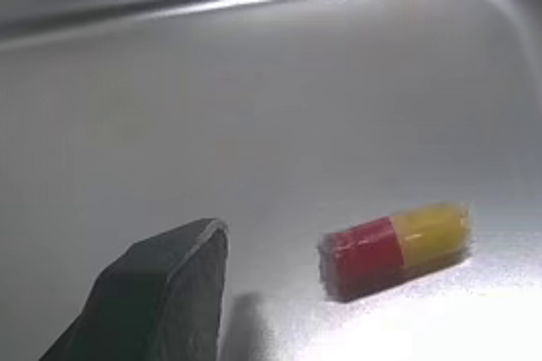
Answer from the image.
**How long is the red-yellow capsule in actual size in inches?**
Roughly 0.9 inches.

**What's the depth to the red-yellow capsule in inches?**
Roughly 4.5 inches.

